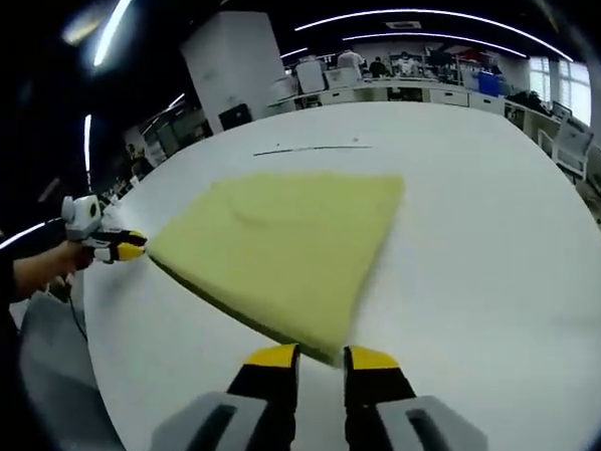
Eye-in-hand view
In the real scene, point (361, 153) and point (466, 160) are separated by 18.5 cm, point to point.
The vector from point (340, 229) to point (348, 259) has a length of 3.9 cm.
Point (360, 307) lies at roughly 13.7 cm from the camera.
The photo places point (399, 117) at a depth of 51.2 cm.
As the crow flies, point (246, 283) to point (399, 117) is 59.9 cm.
